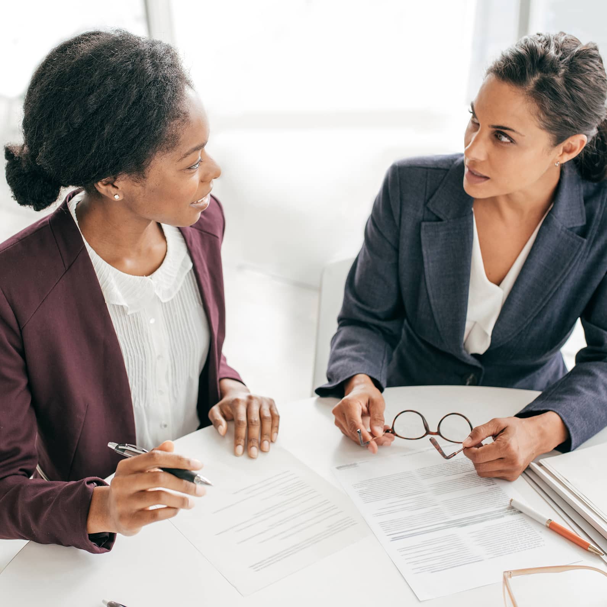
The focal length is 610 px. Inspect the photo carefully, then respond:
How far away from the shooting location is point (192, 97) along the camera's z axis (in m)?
1.08

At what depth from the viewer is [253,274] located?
3447 mm

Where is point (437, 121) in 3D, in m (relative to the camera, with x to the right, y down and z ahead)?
(0.59, -0.80, 2.68)

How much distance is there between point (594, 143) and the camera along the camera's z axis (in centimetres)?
132

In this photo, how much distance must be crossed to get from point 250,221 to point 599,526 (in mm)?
2607

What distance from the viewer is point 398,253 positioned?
1459 millimetres

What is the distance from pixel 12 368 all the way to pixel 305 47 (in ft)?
8.07

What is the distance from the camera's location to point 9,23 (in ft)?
10.4

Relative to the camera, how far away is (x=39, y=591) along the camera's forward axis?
77 cm

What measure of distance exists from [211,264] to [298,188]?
5.74 feet

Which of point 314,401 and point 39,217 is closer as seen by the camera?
point 314,401

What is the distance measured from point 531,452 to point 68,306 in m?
0.82

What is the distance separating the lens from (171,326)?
125cm

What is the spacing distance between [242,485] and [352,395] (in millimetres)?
280

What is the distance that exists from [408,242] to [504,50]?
447 mm

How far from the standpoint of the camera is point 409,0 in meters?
2.57

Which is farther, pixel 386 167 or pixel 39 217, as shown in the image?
pixel 39 217

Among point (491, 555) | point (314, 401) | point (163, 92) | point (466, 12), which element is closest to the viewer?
point (491, 555)

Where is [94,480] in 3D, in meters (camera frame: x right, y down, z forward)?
(-0.31, 0.26, 0.89)

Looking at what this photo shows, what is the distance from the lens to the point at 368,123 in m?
2.95

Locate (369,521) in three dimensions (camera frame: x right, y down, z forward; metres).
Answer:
(0.10, 0.32, 0.89)

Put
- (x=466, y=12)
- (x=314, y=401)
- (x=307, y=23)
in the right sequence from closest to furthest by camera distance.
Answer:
(x=314, y=401) < (x=466, y=12) < (x=307, y=23)

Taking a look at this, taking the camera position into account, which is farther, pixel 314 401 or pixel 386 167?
pixel 386 167
